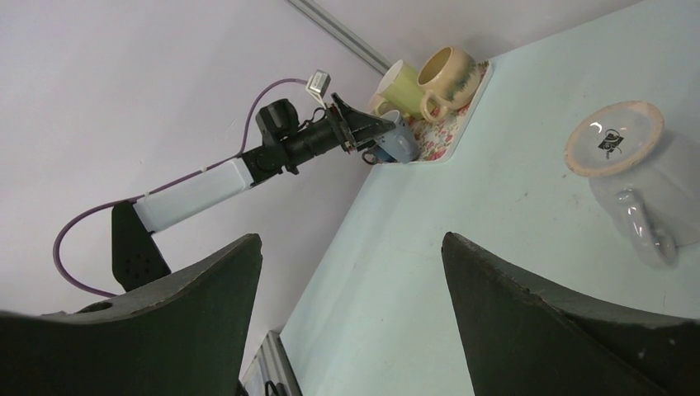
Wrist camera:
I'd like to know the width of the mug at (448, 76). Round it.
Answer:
4 in
